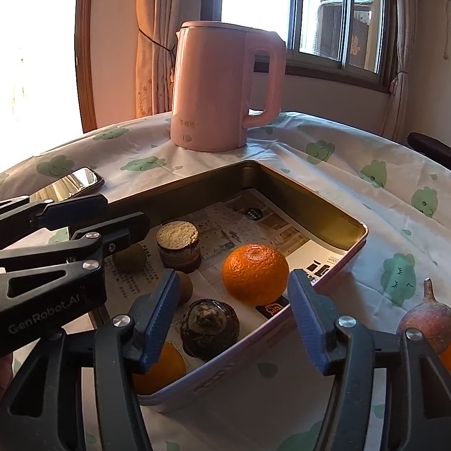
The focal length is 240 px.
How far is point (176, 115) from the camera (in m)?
0.378
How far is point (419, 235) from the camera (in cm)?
23.5
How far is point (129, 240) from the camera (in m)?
0.128
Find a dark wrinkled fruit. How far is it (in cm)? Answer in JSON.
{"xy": [210, 327], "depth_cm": 12.5}
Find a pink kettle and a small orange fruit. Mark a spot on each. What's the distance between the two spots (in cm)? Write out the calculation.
Pink kettle: pixel (215, 52), depth ≈ 30.1 cm
Small orange fruit: pixel (254, 270), depth ≈ 15.1 cm
Offset across the image ≈ 27.5 cm
Depth offset = 30.1 - 15.1 = 15.0 cm
Total distance = sqrt(offset across the image^2 + depth offset^2) = sqrt(27.5^2 + 15.0^2) = 31.3 cm
